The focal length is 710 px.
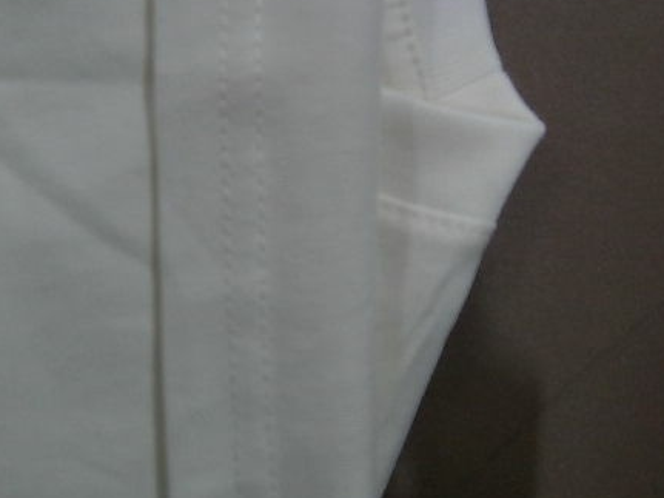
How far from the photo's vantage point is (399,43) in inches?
5.57

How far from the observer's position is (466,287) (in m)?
0.150

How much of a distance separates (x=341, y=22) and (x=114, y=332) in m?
0.074

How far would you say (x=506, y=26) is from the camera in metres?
0.147

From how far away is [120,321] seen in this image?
0.135m

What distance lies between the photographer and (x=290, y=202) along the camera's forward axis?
0.140 m

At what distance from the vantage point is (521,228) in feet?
0.499

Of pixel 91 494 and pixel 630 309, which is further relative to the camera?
pixel 630 309

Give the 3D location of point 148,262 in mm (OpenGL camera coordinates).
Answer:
(-35, -3, -135)

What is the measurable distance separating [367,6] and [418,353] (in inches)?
2.79

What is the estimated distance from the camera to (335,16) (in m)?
0.138

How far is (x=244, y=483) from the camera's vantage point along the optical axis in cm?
14.3

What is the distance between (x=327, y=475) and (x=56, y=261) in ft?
0.225

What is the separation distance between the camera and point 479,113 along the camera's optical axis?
14.6cm

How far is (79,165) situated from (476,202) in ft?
0.259

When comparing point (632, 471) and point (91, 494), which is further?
point (632, 471)

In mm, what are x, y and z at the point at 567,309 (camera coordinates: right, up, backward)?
(51, -13, -156)

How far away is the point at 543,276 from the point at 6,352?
0.109 metres

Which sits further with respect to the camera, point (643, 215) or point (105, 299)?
point (643, 215)

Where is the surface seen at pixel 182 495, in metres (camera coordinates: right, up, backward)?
(-0.029, -0.048, -0.140)

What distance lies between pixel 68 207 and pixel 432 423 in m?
0.086
